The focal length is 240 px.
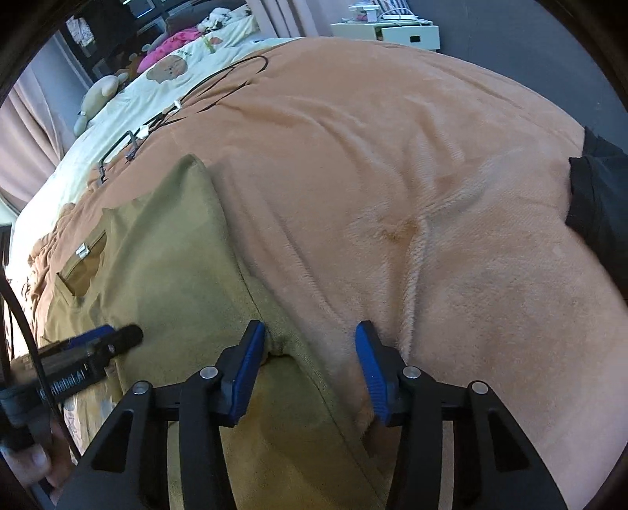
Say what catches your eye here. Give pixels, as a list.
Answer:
- orange fleece blanket [393, 177]

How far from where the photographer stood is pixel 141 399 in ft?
0.226

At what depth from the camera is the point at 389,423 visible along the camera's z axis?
0.077 m
